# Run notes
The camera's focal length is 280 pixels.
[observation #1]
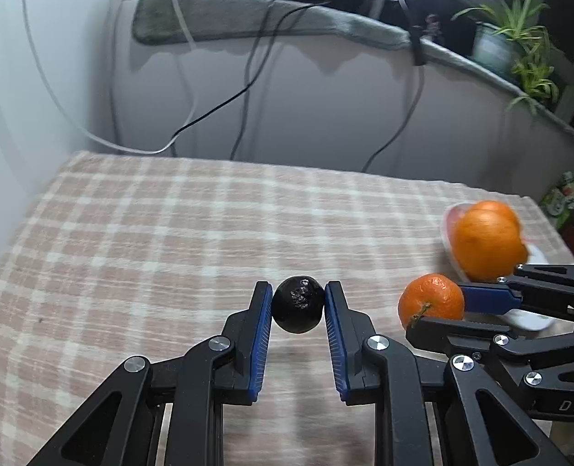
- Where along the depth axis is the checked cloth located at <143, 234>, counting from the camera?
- 22.2 cm
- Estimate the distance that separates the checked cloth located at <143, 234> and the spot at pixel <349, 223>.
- 19.6 cm
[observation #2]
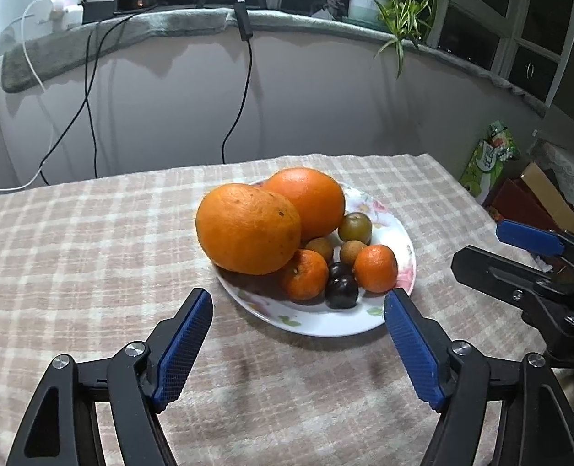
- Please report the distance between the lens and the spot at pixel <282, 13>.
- 35.6 cm
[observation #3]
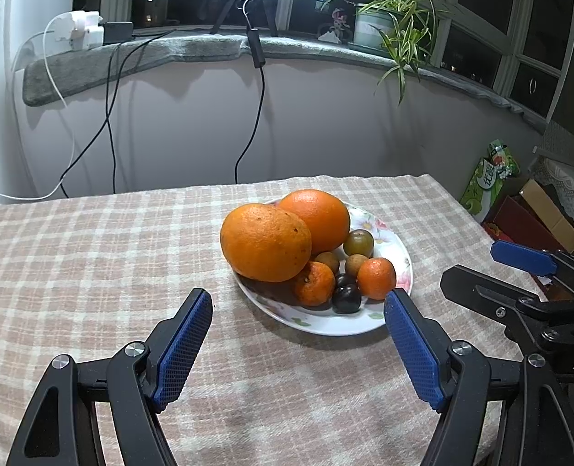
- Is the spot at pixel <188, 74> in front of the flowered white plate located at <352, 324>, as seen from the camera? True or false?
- False
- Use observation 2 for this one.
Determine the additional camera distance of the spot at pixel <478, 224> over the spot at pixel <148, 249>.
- 9.2 cm
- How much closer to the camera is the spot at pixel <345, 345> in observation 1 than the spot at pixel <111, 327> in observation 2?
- 10.2 cm
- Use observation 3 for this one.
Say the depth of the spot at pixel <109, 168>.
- 46.4 cm
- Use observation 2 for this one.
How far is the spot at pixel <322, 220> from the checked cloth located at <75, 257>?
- 23.9 cm
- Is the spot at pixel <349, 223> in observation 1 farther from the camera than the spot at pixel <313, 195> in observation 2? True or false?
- True
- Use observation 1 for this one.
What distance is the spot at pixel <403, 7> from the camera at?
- 32.5 cm
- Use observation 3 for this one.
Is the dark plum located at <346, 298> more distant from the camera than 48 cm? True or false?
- False
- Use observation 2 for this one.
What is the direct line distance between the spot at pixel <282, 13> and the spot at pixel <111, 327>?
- 48.2 cm
